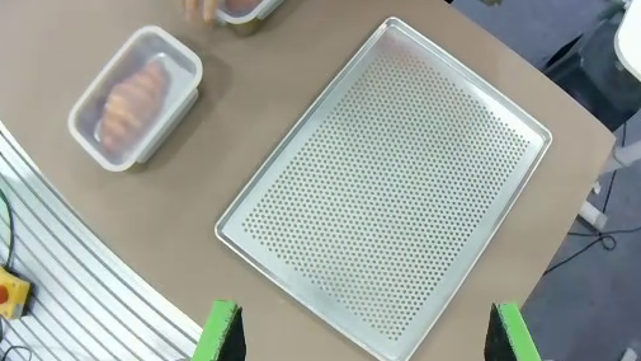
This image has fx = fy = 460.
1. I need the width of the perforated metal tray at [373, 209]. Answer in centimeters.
30.9
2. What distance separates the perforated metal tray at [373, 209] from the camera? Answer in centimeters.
61.2
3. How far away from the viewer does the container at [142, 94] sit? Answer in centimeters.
57.9
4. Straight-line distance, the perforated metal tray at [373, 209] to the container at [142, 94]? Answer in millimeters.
359
